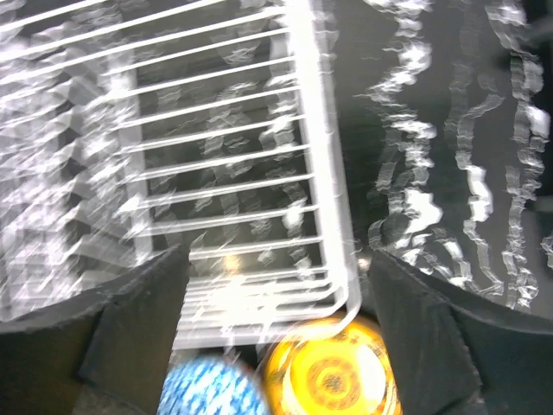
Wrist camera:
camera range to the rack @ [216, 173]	37cm
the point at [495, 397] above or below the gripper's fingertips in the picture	Below
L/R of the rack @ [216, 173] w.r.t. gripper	Left
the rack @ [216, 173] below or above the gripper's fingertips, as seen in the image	Above
